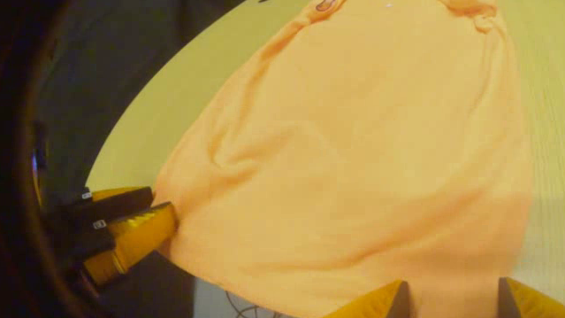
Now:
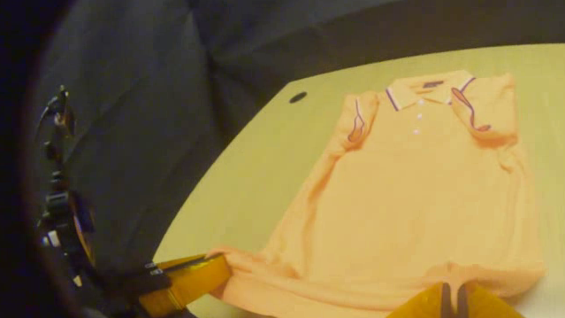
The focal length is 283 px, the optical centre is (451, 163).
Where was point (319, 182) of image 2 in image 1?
[276, 46]
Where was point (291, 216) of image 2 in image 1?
[238, 76]
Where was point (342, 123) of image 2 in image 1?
[311, 3]
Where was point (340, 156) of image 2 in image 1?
[304, 25]
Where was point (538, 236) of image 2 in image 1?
[517, 87]
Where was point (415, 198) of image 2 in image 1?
[378, 52]
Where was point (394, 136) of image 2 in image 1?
[364, 12]
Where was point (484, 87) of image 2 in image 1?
out of view
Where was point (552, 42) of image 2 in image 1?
out of view
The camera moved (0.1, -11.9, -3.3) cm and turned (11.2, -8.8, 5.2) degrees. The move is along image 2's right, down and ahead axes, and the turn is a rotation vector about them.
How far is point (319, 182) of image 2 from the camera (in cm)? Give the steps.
Same point in image 1: (276, 46)
Lens distortion: too large to triangulate
Depth by eye ~ 36.7 cm
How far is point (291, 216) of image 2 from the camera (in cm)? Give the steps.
Same point in image 1: (238, 76)
Lens distortion: too large to triangulate
Depth by eye ~ 32.4 cm
